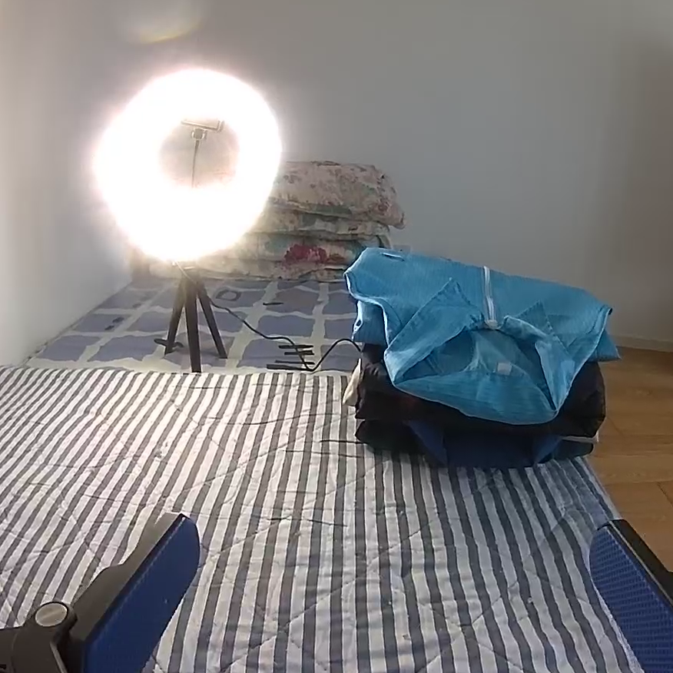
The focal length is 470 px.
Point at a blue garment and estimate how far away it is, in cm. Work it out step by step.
Position in the image: (483, 342)
Edge pixels: (359, 314), (582, 365)
Size in pixels = sqrt((582 - 359)^2 + (365 - 314)^2) = 229 px
True size ≈ 26.5 cm
Depth = focal length * true size / size in pixels = 470 * 26.5 / 229 = 54.4 cm
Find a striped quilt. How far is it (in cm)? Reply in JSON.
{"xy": [359, 588], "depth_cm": 39.6}
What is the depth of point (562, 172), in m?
1.725
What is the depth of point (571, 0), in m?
1.376
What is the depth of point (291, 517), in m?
0.469
